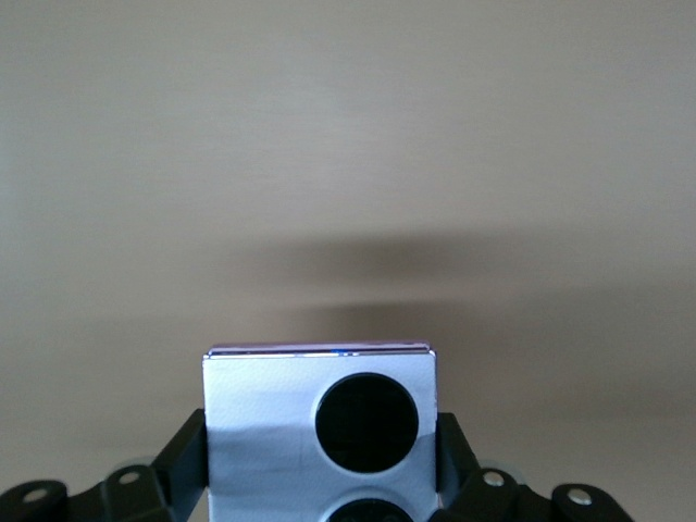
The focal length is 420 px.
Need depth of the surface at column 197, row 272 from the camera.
0.269 meters
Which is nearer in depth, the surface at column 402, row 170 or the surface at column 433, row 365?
the surface at column 433, row 365
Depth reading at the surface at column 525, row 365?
0.278 meters
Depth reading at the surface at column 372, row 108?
0.249 meters
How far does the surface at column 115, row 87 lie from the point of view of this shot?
0.248 meters
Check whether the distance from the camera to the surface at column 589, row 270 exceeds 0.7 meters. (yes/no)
no
